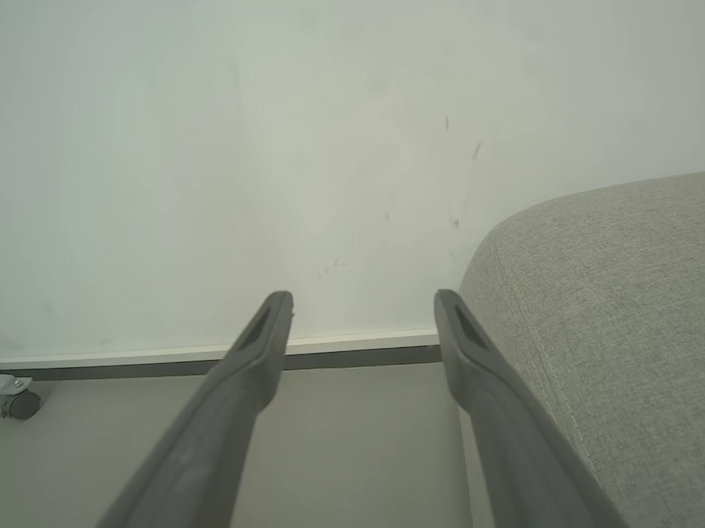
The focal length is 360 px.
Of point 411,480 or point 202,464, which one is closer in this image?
point 202,464

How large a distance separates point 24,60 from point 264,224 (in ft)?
1.165

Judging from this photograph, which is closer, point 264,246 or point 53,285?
point 264,246

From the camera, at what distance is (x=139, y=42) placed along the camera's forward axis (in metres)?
0.440

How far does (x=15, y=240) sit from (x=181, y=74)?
443 millimetres

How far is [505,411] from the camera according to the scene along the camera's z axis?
0.226 ft

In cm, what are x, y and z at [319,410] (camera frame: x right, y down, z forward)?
(-5.5, 23.9, 57.4)

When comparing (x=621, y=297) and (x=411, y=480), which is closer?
(x=621, y=297)

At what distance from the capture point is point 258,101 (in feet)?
1.464

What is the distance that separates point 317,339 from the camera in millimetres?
609

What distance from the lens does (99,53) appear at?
17.89 inches

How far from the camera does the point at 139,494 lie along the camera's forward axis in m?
0.055

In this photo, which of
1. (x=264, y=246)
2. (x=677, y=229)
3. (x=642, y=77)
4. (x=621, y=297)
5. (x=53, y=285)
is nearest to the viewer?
(x=621, y=297)

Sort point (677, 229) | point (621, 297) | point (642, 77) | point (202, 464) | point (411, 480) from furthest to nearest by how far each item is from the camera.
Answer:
point (411, 480) → point (642, 77) → point (677, 229) → point (621, 297) → point (202, 464)

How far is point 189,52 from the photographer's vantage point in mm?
435

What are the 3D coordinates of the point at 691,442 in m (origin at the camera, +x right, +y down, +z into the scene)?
(0.116, 0.061, 0.107)

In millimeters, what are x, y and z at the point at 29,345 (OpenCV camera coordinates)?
(-676, 169, 758)

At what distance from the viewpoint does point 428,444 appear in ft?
1.568

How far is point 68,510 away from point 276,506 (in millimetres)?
332

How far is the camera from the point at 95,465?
0.579 m

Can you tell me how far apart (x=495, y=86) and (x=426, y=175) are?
119 mm

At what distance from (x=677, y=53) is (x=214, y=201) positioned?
562 mm

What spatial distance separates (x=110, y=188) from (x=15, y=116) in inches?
5.92
